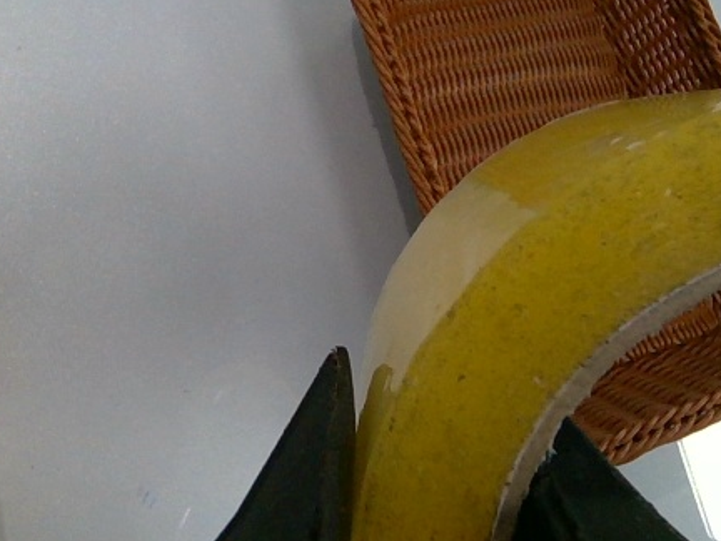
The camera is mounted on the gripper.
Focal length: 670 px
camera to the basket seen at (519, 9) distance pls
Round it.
0.45 metres
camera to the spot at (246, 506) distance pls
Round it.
0.07 metres
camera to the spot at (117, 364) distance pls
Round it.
0.33 metres
